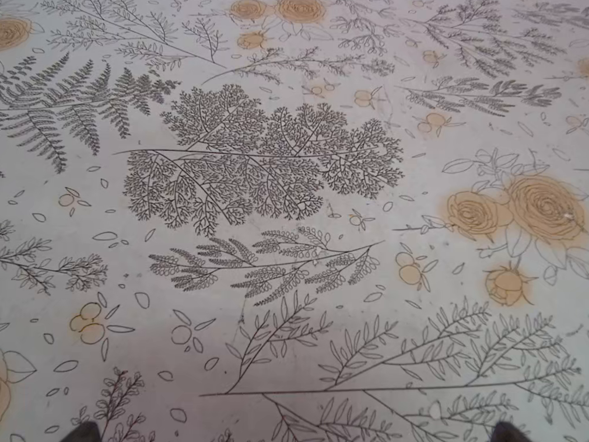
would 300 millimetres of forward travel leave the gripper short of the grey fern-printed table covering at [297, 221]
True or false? false
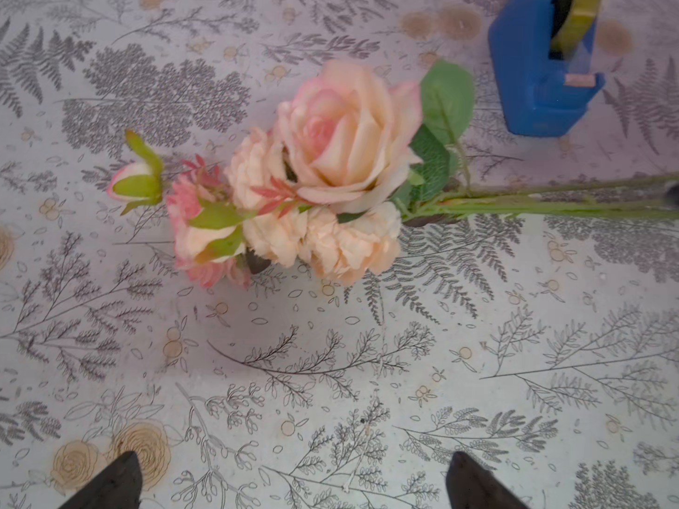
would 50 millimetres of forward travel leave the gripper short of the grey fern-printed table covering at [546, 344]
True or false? true
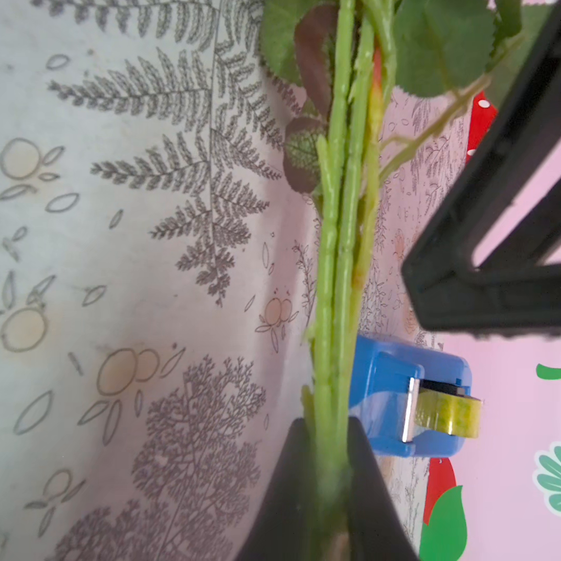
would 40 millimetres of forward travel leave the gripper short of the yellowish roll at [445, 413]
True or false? true
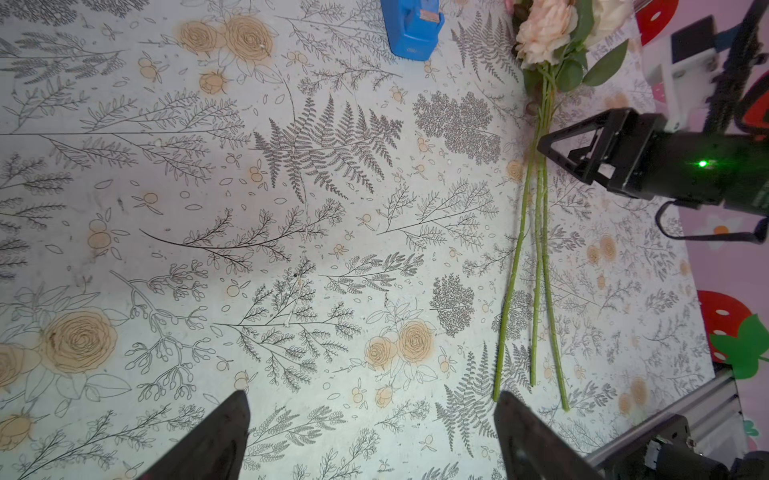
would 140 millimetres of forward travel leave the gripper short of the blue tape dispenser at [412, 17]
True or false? true
